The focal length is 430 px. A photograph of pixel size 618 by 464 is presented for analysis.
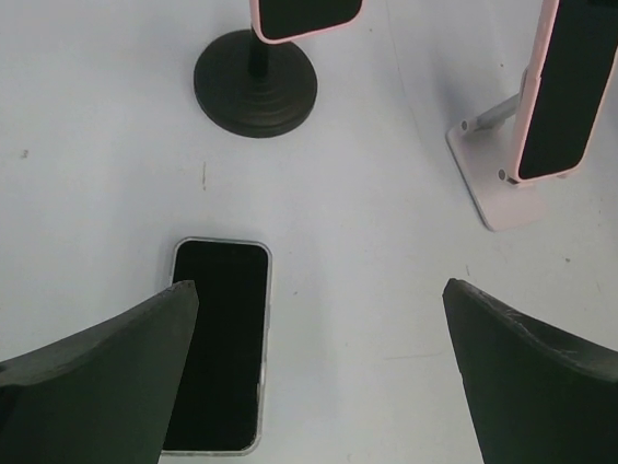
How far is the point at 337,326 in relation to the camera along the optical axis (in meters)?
0.337

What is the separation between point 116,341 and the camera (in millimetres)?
96

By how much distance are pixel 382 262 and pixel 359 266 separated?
0.068ft

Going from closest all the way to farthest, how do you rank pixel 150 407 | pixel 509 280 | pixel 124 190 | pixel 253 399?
pixel 150 407, pixel 253 399, pixel 124 190, pixel 509 280

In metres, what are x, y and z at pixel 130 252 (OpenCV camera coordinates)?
(-0.137, 0.016, 0.333)

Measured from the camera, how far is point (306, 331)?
0.332 metres

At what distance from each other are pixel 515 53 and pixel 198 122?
361mm

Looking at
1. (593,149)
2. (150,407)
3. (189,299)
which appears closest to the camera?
(150,407)

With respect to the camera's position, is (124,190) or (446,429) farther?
(124,190)

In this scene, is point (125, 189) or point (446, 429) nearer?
point (446, 429)

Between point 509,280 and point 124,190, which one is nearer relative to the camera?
point 124,190

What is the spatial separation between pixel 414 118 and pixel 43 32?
35.0 centimetres

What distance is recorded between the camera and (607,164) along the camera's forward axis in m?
0.437

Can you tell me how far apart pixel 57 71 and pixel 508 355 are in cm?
42.1

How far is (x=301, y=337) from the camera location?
1.082 ft

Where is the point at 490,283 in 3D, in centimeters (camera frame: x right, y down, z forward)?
(16.0, 4.6, 37.0)

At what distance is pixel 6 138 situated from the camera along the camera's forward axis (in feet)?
1.143

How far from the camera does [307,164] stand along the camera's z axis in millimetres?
383

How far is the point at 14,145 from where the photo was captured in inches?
13.69

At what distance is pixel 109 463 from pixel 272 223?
10.69 inches

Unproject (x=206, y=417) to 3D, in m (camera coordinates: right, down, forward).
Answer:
(-0.070, 0.126, 0.293)

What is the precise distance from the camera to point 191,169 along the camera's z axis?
1.196 feet

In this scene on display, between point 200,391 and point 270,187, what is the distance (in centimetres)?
17.0
